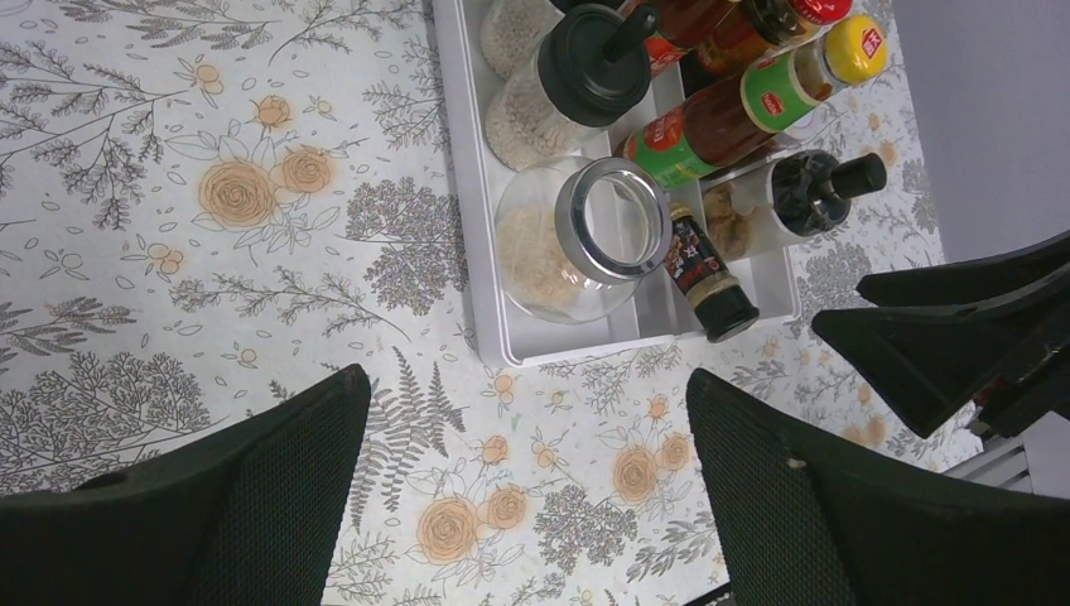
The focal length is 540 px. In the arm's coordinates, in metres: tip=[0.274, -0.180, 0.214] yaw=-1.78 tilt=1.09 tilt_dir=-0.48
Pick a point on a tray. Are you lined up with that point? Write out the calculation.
Tray: at (506, 346)
Where the gripper would land if it went straight down: (380, 385)
Offset right in the picture ~ 0.067 m
Offset up in the picture ~ 0.023 m
Picture right, in the arm's axes = (cos(yaw), sin(yaw)) = (cos(-1.78), sin(-1.78)) = (-0.208, -0.978)
Picture up, in the arm's axes = (-sin(yaw), cos(yaw)) = (0.978, -0.208)
Move = offset right * picture right + offset up * picture up = 0.067 * (-0.208, -0.978) + 0.023 * (0.978, -0.208) = (0.009, -0.070) m
Goal = tip + move = (0.274, -0.180) + (0.009, -0.070) = (0.283, -0.250) m
Distance to move = sqrt(0.009**2 + (-0.070)**2) = 0.071 m
Lined up (within 0.02 m)? 0.071 >= 0.02, so no
